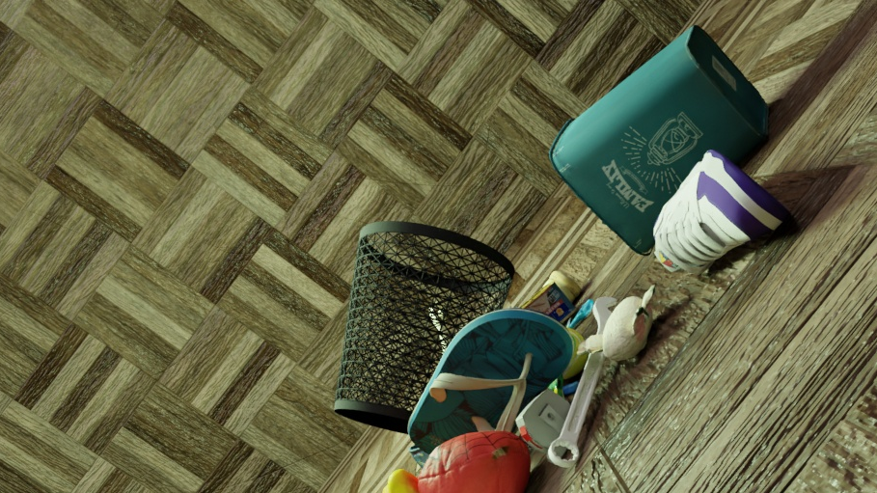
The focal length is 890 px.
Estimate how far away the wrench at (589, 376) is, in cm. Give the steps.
Edge pixels: (611, 298), (558, 466)
Real span across the view ≈ 19.2 cm
Span in the image = √((611 − 558)² + (466 − 298)²) = 176 px
Distance = focal length × real span / span in the image = 890 × 19.2 / 176 = 97.1 cm
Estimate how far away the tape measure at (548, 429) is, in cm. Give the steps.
Edge pixels: (551, 391), (535, 456)
Real span across the view ≈ 7.0 cm
Span in the image = √((551 − 535)² + (456 − 391)²) = 67 px
Distance = focal length × real span / span in the image = 890 × 7.0 / 67 = 93.0 cm
